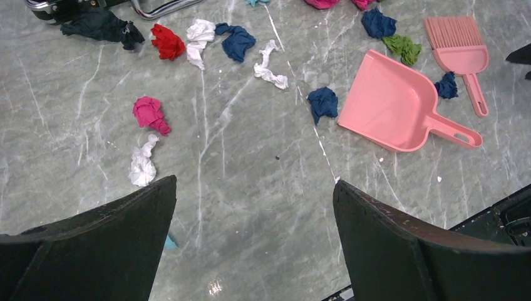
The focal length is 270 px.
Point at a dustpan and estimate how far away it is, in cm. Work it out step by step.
Location: (389, 114)
Opposite edges: (352, 85), (475, 147)
Apparent span = sqrt((475 - 352)^2 + (147 - 85)^2) = 138 px
Actual span: about 19.7 cm
Depth = focal length * actual span / apparent span = 270 * 19.7 / 138 = 38.5 cm
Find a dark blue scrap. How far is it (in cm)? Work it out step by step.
Location: (240, 41)
Opposite edges: (224, 51), (241, 26)
Apparent span = sqrt((241 - 224)^2 + (51 - 26)^2) = 30 px
Actual span: about 4.1 cm
Depth = focal length * actual span / apparent span = 270 * 4.1 / 30 = 36.9 cm
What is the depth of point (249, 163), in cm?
34.7
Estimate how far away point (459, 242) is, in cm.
6.7
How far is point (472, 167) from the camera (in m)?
0.441
